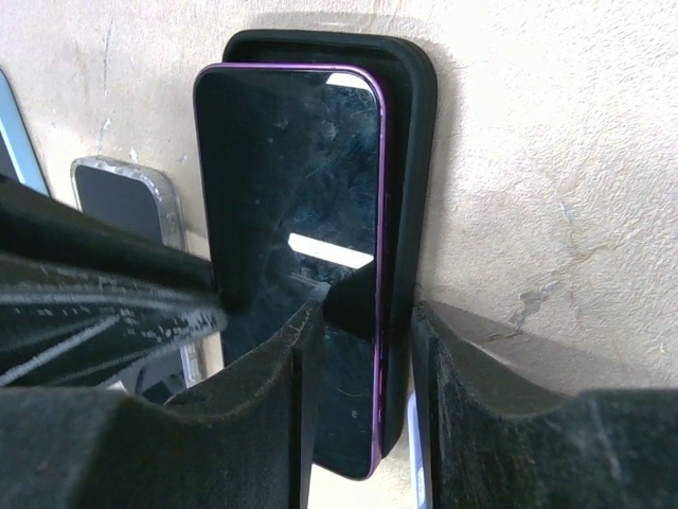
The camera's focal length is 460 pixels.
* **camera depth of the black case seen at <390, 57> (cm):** 12
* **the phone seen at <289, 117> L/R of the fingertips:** left
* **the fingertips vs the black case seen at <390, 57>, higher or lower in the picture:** lower
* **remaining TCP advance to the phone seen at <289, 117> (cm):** 3
